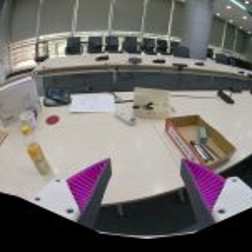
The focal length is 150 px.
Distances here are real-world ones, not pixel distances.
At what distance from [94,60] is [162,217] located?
2211 mm

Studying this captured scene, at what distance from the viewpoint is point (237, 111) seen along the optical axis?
0.991m

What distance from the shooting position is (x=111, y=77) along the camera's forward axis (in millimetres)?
2261

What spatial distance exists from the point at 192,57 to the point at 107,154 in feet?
15.361

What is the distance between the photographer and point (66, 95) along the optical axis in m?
0.965

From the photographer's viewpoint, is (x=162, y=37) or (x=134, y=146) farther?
(x=162, y=37)

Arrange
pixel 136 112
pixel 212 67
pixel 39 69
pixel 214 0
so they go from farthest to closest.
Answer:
pixel 214 0 → pixel 212 67 → pixel 39 69 → pixel 136 112

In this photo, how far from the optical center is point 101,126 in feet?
2.589

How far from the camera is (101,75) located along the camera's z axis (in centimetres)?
219.3

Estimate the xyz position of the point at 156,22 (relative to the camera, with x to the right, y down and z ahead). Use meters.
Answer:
(1.140, -4.321, 4.921)

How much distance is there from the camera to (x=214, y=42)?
19.806ft

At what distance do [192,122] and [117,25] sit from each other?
17.602 ft

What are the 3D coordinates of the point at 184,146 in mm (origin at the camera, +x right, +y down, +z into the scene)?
(259, 96, 620)

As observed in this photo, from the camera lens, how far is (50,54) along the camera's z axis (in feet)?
14.085

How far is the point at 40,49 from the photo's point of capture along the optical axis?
13.178 ft

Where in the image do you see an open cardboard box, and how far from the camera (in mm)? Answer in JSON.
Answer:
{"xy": [201, 139], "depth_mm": 689}

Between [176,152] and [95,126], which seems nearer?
[176,152]

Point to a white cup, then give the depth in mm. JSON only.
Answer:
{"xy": [29, 119], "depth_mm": 657}

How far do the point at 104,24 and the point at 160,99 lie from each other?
5068 millimetres
